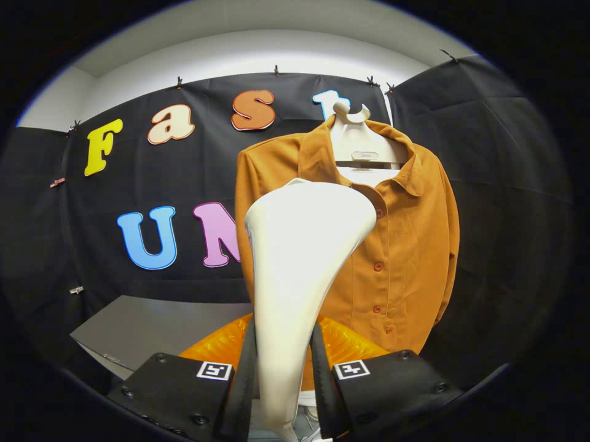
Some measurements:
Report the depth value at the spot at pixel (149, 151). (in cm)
69.9 cm from the camera.
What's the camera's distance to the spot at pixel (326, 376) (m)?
Around 0.060 m.
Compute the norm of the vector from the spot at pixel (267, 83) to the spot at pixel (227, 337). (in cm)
Just about 111.6 cm.
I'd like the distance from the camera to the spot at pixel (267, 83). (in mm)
I'd say 779 mm.
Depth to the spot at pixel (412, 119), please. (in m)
About 0.815 m.
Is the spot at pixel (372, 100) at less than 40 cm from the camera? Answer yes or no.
no
